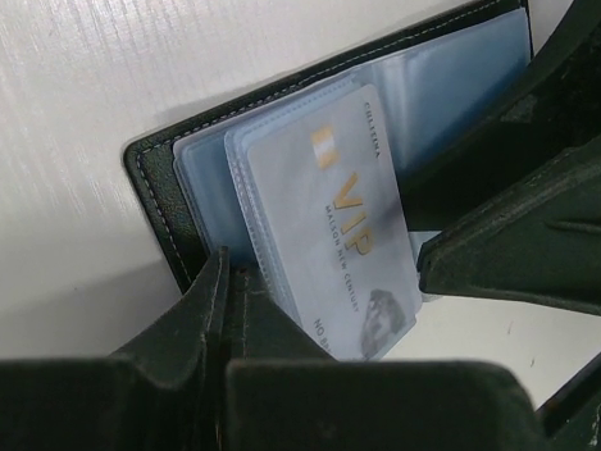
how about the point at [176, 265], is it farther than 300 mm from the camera no
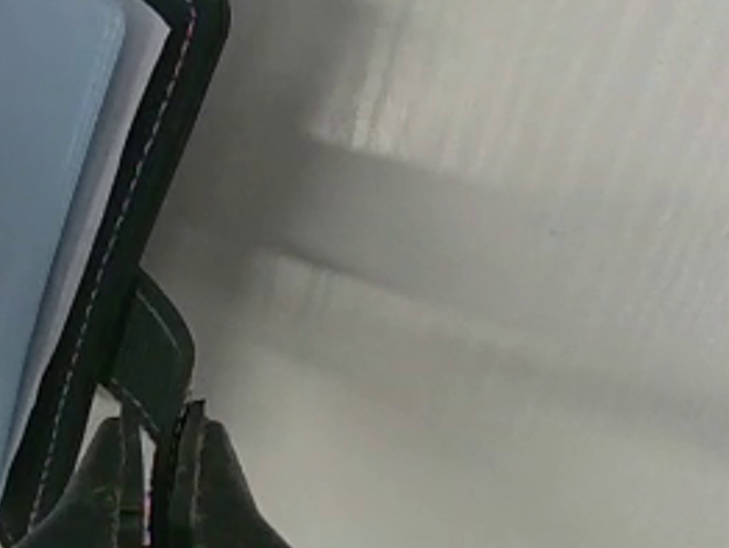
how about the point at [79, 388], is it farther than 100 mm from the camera yes
